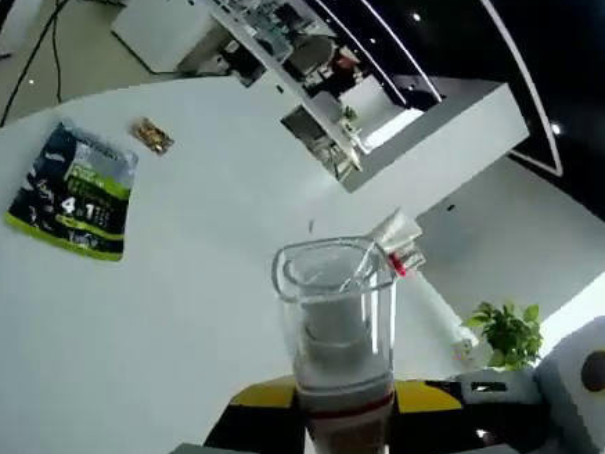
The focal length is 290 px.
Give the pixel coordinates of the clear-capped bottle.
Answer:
[335, 352]

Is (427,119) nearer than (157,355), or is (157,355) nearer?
(157,355)

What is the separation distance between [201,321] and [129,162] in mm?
198

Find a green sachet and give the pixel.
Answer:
(72,190)

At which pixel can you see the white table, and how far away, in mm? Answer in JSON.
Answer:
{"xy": [162, 310], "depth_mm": 221}

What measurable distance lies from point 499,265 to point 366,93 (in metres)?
4.579

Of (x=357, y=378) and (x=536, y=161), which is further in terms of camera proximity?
(x=536, y=161)

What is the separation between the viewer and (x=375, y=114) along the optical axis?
228.99 inches

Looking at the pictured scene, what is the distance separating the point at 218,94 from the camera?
692 mm

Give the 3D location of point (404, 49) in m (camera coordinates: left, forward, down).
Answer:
(-1.619, 4.088, -3.066)

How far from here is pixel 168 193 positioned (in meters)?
0.322

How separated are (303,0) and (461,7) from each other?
3.962 m

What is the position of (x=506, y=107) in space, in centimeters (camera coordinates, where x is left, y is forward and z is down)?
(-199.4, 224.9, -126.6)

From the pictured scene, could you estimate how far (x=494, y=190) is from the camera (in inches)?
121.52

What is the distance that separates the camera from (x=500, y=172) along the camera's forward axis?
10.479ft

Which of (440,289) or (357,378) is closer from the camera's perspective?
(357,378)

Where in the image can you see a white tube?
(418,281)

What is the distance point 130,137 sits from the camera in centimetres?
31.8

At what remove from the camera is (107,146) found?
27.2cm

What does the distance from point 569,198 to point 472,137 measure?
1.358m

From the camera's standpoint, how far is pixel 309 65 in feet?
13.024
